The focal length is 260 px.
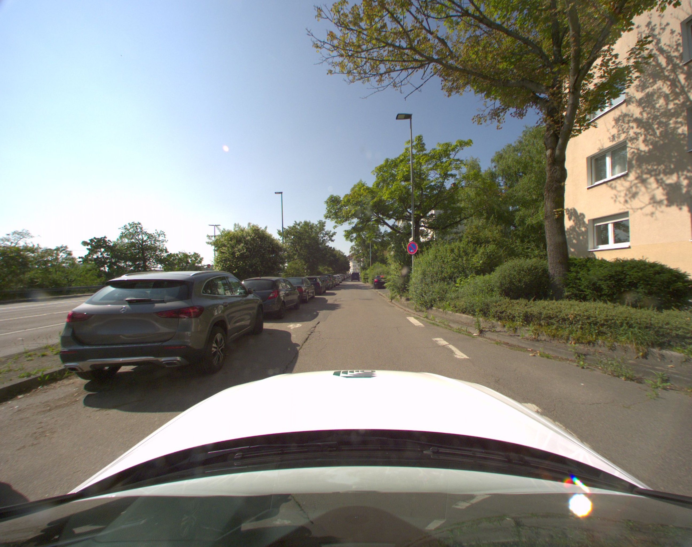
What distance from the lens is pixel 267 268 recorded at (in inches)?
522

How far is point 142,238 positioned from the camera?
136 ft

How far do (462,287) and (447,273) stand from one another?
40.3 inches

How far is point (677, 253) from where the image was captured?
842cm

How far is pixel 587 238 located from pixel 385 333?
11.3 metres

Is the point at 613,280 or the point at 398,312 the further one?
the point at 398,312

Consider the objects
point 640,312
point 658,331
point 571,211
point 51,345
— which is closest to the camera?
point 658,331

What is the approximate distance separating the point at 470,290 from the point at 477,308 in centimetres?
160

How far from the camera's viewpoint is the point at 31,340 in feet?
21.0

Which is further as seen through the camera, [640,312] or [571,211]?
[571,211]

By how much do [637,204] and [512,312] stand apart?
8.40 meters

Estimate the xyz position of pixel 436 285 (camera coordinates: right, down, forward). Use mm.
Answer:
(3212, 497, 9769)

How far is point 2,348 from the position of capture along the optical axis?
570cm

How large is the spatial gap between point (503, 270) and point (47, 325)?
1446cm

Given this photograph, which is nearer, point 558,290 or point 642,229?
point 558,290

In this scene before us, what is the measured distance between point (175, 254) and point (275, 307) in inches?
2080

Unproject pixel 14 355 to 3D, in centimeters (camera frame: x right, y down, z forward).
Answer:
(-604, 147, 465)

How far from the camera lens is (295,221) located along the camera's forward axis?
2955cm

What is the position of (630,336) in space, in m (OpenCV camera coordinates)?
(4.52, 1.03, 4.18)

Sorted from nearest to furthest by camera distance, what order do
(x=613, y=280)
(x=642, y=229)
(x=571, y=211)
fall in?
1. (x=613, y=280)
2. (x=642, y=229)
3. (x=571, y=211)

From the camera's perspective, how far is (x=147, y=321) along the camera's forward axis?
344 cm

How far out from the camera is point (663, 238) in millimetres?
8763

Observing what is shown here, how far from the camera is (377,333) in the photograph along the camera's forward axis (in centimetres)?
658
